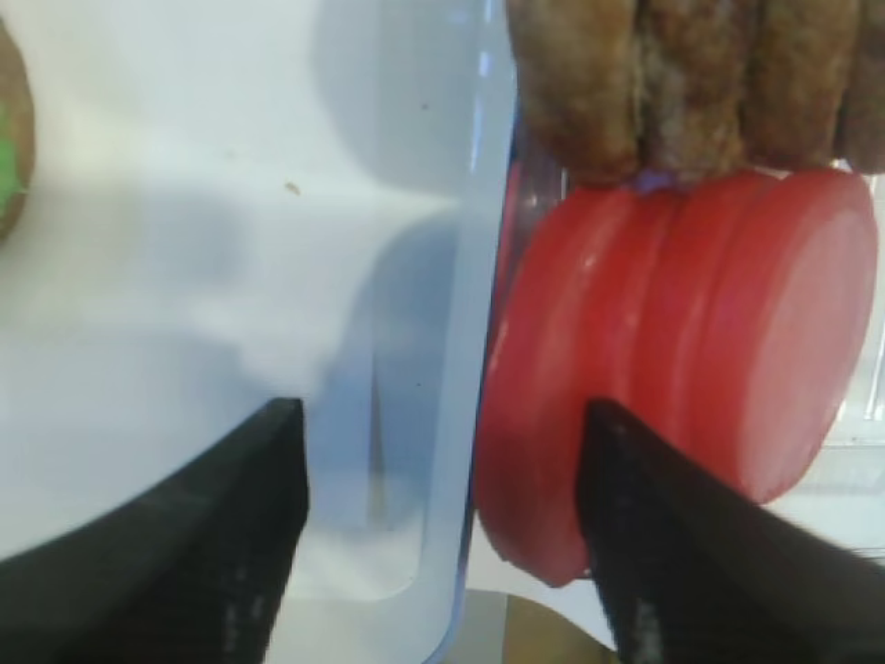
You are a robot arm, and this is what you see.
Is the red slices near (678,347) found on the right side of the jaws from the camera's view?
yes
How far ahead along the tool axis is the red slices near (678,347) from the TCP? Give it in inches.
About 0.3 in, forward only.
